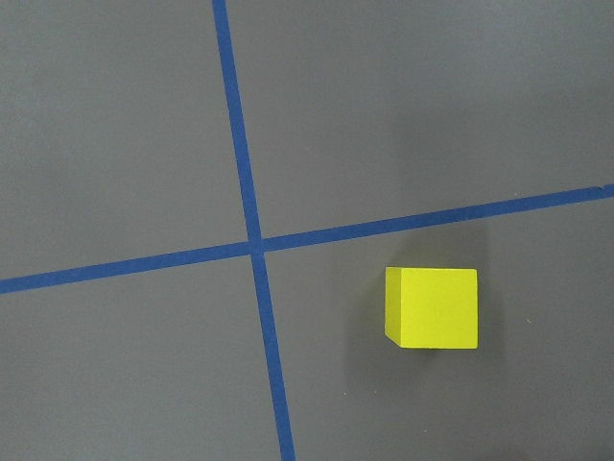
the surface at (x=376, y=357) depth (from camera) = 0.331 m.
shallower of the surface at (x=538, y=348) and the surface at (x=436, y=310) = The surface at (x=436, y=310).
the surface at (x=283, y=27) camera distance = 0.334 m.
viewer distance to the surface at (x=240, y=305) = 0.328 m.
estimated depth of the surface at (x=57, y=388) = 0.321 m.
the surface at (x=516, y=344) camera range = 0.335 m.
